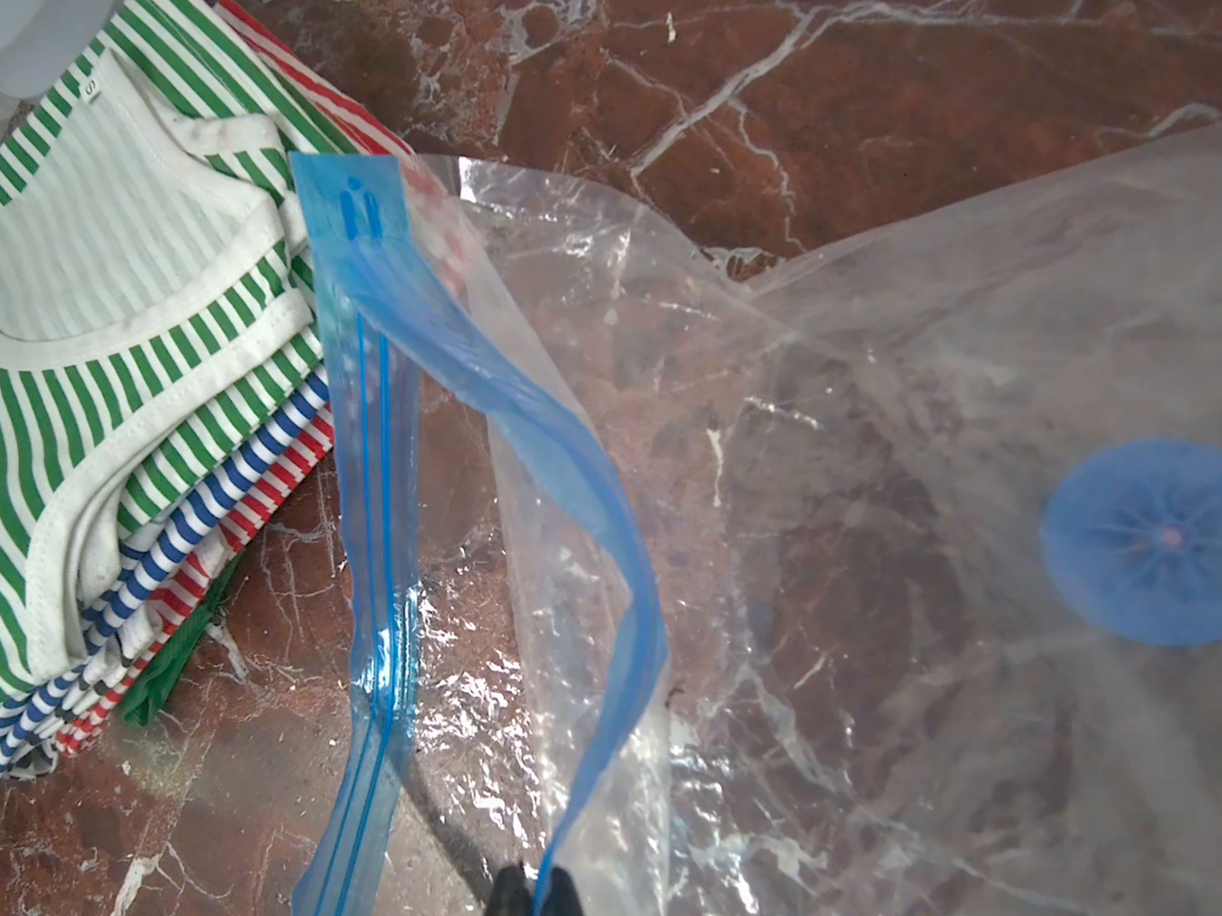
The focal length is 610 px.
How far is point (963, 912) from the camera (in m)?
0.177
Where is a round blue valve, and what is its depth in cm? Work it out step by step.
Pixel: (1169, 544)
Endpoints: (1169, 439), (1169, 645)
Apparent size = 645 - 439 = 206 px
Real size ≈ 5.4 cm
Depth = focal length × real size / apparent size = 610 × 5.4 / 206 = 16.0 cm
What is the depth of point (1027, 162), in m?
0.199
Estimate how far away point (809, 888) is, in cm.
19.0
